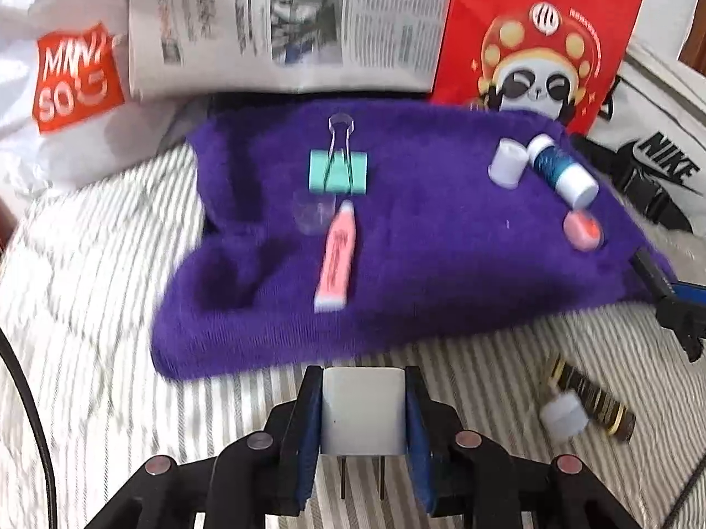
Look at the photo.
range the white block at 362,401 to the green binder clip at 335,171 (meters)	0.18
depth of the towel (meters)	0.21
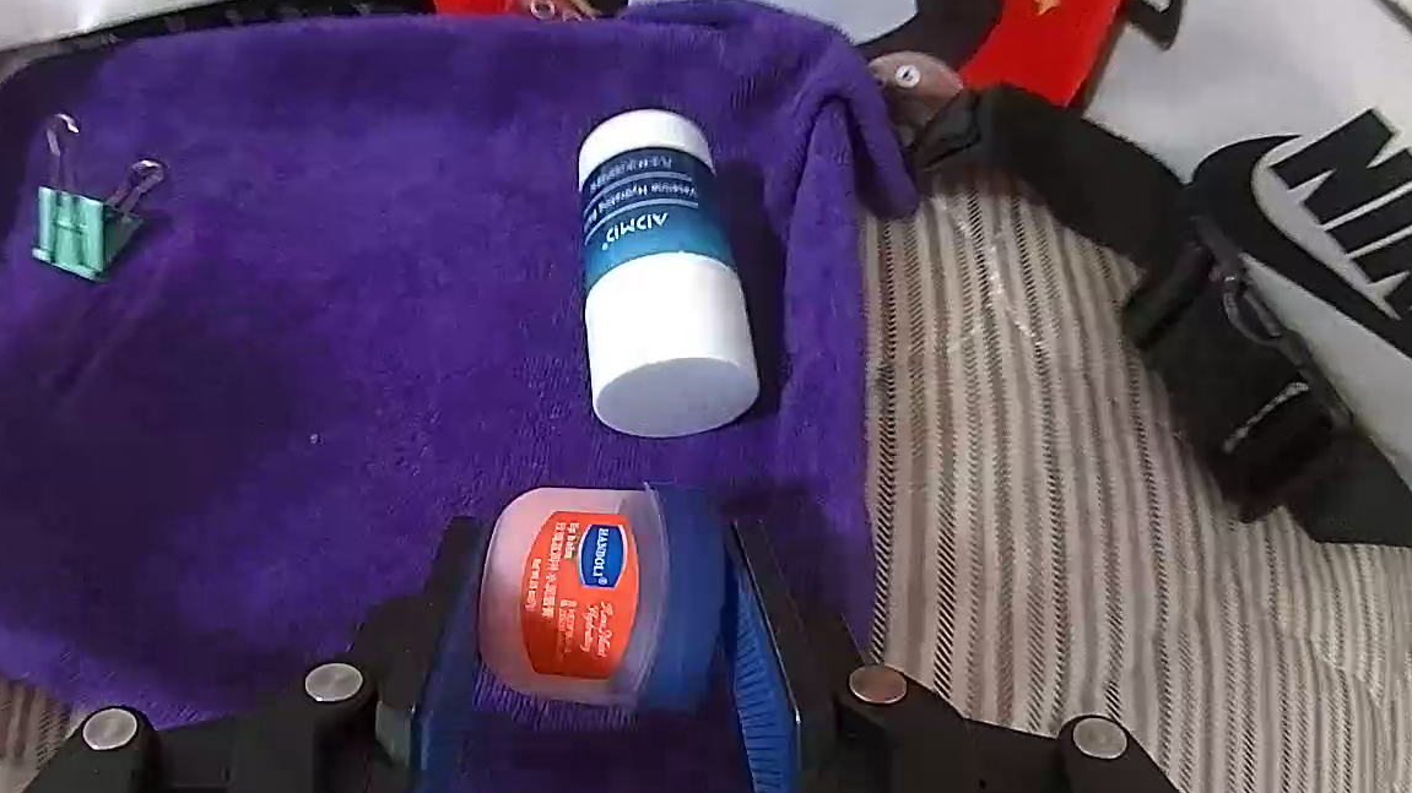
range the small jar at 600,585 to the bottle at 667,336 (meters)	0.06
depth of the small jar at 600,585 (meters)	0.10
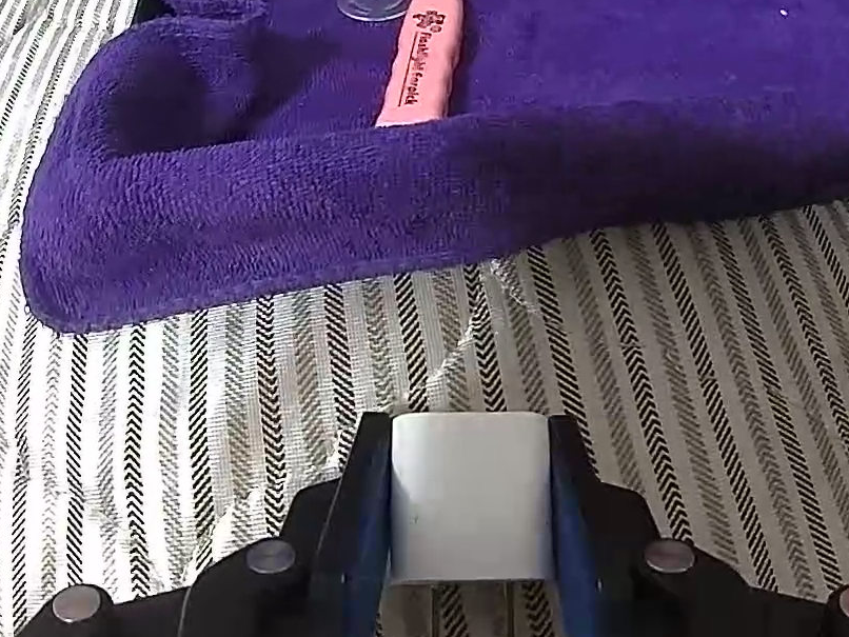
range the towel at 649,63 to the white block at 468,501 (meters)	0.14
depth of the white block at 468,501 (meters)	0.10
